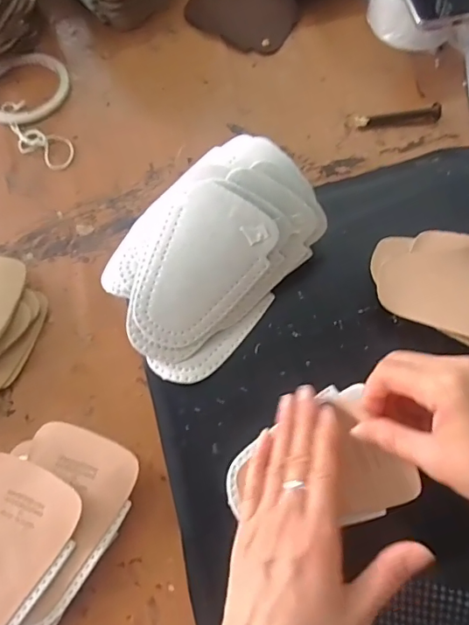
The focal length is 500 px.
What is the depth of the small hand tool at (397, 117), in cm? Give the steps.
Opposite edges: (354, 127), (441, 112)
Physical size across the view: about 9.0 cm
Apparent size = sqrt((441 - 354)^2 + (127 - 112)^2) = 88 px
Depth = focal length * physical size / apparent size = 500 * 9.0 / 88 = 51.1 cm
